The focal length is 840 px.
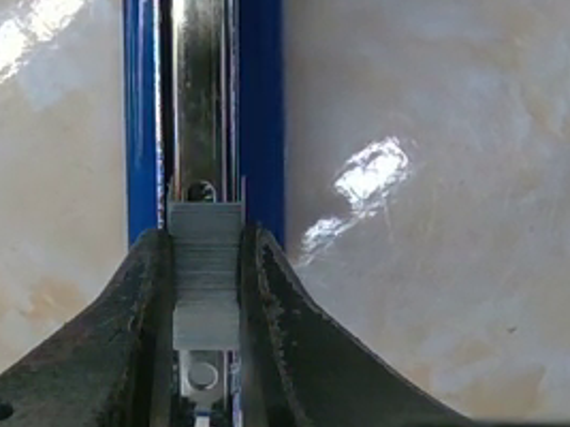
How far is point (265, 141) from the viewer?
0.586 feet

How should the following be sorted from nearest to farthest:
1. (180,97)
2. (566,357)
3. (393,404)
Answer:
(393,404) → (180,97) → (566,357)

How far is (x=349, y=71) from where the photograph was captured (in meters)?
0.185

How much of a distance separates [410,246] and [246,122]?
0.176ft

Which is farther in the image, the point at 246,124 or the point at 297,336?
the point at 246,124

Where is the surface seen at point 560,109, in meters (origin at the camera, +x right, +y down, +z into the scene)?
(0.062, -0.024, 0.190)

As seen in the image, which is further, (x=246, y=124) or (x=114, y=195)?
(x=114, y=195)

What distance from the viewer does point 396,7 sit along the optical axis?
181mm

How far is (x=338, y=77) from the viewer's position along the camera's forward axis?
18.6cm

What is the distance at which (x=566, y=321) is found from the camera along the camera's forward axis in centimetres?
20.8

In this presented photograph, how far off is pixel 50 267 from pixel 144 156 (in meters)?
0.040

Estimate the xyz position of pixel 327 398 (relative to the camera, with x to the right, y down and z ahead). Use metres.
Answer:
(0.004, 0.017, 0.080)

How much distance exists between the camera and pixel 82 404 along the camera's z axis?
0.075 meters

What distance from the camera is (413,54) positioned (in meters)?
0.185

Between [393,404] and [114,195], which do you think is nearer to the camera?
[393,404]

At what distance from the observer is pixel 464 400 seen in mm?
214

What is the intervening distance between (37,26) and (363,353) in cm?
12.0

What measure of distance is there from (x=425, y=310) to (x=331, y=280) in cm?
2.4

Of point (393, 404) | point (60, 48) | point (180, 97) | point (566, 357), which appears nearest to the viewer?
point (393, 404)

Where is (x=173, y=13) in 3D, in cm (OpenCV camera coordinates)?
(-2.1, -3.7, 15.4)

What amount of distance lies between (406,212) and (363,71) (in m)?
0.035

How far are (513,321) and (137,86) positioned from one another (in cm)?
10.5

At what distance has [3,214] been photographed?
194 millimetres
